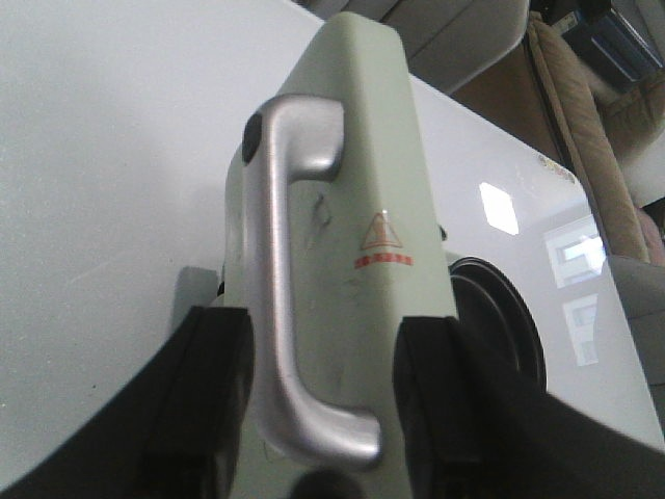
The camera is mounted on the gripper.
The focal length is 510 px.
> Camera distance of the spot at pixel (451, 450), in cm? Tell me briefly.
The spot at pixel (451, 450) appears at a camera distance of 7.8cm.
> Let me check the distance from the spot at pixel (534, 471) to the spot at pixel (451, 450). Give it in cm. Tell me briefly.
distance from the spot at pixel (534, 471) to the spot at pixel (451, 450) is roughly 1.3cm
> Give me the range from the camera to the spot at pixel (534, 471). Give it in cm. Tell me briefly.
The spot at pixel (534, 471) has a depth from the camera of 6.9cm.
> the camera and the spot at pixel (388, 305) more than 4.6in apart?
yes
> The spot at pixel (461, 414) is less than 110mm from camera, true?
yes
